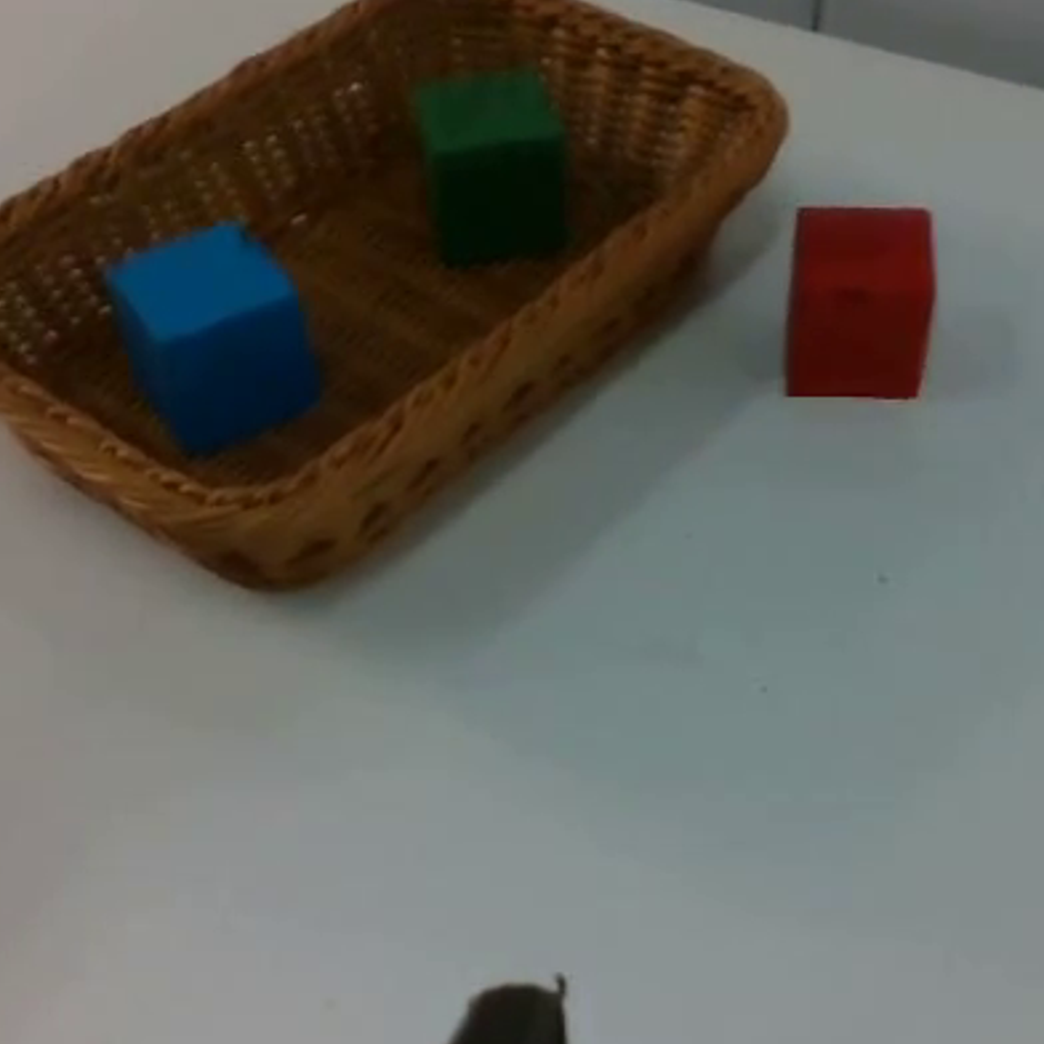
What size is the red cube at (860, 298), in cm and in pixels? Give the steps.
Physical size: about 6.6 cm
Edges: (858, 394), (863, 208)
Apparent size = sqrt((863 - 858)^2 + (394 - 208)^2) = 186 px
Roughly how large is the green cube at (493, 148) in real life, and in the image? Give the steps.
Physical size: about 6.8 cm
Edges: (481, 72), (512, 256)
Apparent size = sqrt((512 - 481)^2 + (256 - 72)^2) = 187 px
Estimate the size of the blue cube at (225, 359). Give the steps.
Physical size: about 6.9 cm
Edges: (180, 240), (254, 434)
Apparent size = sqrt((254 - 180)^2 + (434 - 240)^2) = 208 px
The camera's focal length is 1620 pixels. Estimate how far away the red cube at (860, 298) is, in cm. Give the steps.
Distance = focal length * physical size / apparent size = 1620 * 6.6 / 186 = 57.5 cm
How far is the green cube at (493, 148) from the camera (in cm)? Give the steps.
Distance = focal length * physical size / apparent size = 1620 * 6.8 / 187 = 58.9 cm
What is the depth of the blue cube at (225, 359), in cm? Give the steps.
Distance = focal length * physical size / apparent size = 1620 * 6.9 / 208 = 53.7 cm
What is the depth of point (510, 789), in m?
0.484
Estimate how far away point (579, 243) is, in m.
0.642
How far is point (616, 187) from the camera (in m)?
0.663
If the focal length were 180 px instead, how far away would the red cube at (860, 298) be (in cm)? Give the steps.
Distance = focal length * physical size / apparent size = 180 * 6.6 / 186 = 6.4 cm
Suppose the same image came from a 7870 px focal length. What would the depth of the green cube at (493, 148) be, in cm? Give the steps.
Distance = focal length * physical size / apparent size = 7870 * 6.8 / 187 = 286.2 cm
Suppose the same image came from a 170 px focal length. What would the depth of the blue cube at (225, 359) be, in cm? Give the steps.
Distance = focal length * physical size / apparent size = 170 * 6.9 / 208 = 5.6 cm
